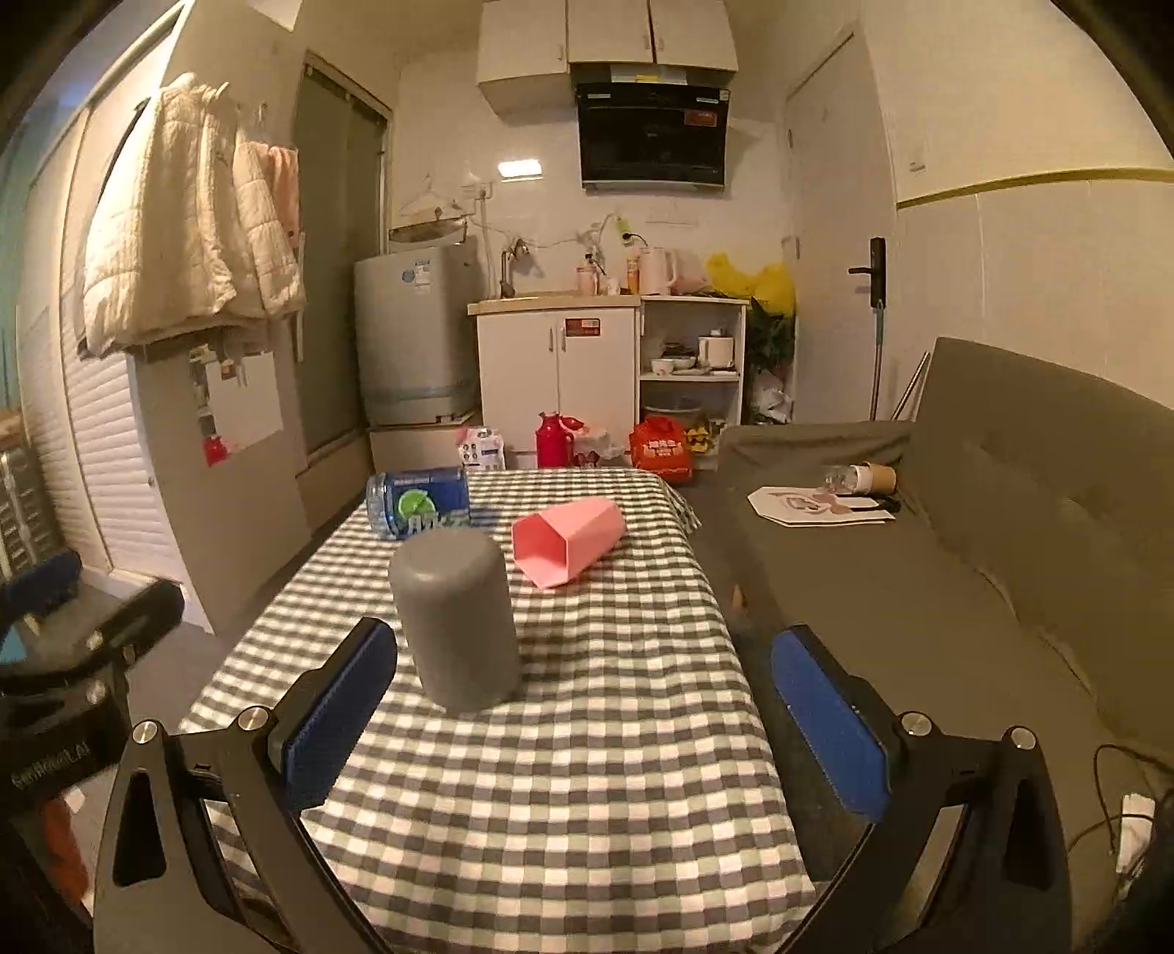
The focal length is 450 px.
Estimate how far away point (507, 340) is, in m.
1.883
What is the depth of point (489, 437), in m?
1.904
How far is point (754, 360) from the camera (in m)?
2.004
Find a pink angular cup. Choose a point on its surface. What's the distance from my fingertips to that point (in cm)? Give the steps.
Where the fingertips would meet: at (591, 617), depth ≈ 12.9 cm
Pink angular cup: at (540, 558), depth ≈ 40.6 cm
Forward = object depth - fingertip depth = 40.6 - 12.9 = 27.7 cm
Right of the fingertips ≈ -4.4 cm
Down from the fingertips ≈ 2.3 cm
Distance = sqrt(forward^2 + right^2 + down^2) = sqrt(27.7^2 + (-4.4)^2 + 2.3^2) = 28.1 cm
